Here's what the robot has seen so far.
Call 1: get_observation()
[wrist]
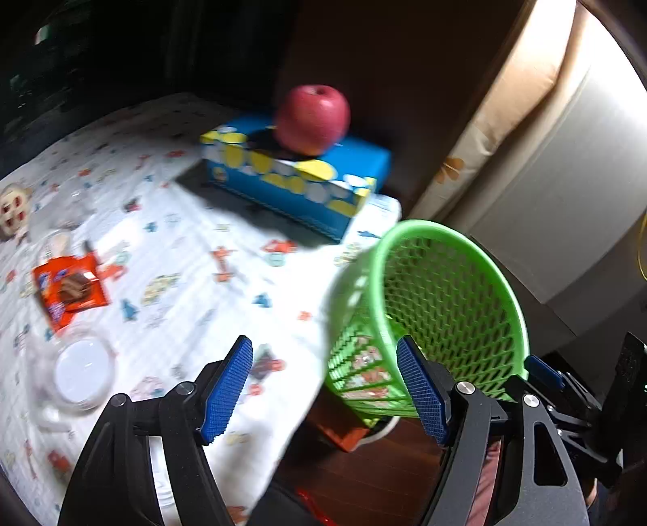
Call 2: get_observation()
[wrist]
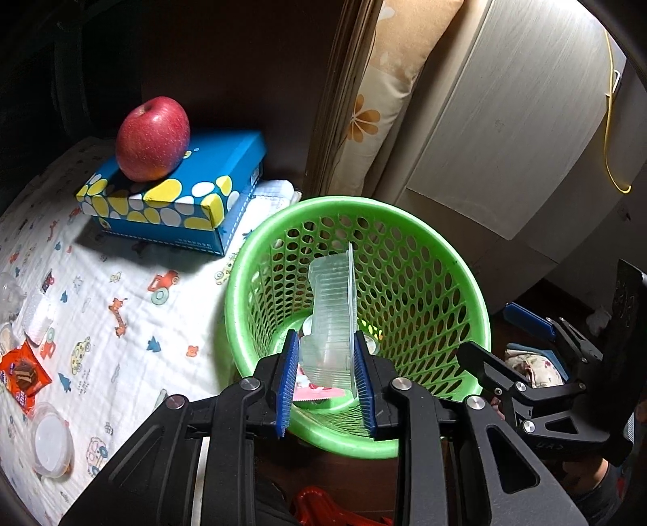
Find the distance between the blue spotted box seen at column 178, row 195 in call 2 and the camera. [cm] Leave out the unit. 19.5
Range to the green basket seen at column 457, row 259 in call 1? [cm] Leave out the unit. 33.9
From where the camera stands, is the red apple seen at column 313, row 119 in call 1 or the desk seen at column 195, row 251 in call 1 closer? red apple
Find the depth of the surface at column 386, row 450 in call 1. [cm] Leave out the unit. 68.5
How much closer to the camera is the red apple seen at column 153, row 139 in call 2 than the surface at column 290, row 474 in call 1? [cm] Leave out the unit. 40.9
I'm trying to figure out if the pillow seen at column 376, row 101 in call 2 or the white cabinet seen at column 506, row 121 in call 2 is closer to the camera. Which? white cabinet
